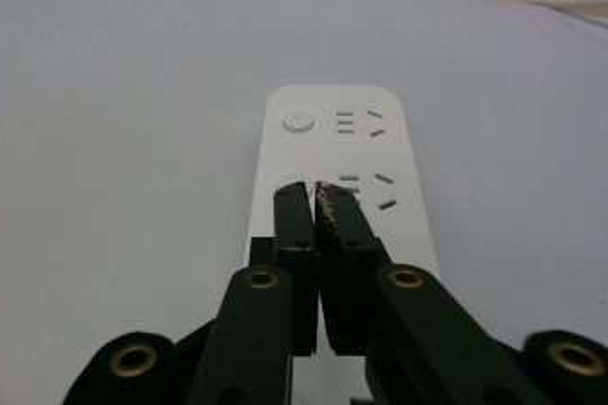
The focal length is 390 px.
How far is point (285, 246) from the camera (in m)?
0.075
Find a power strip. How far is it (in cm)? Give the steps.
Pixel: (335, 136)
Opposite edges: (260, 160), (419, 183)
Size in pixels = sqrt((419 - 260)^2 + (183 - 160)^2) = 161 px
Physical size: about 6.6 cm
Depth = focal length * physical size / size in pixels = 390 * 6.6 / 161 = 16.0 cm
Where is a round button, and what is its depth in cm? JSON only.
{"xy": [297, 120], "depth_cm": 18.3}
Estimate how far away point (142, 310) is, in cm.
15.8
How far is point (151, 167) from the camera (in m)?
0.211
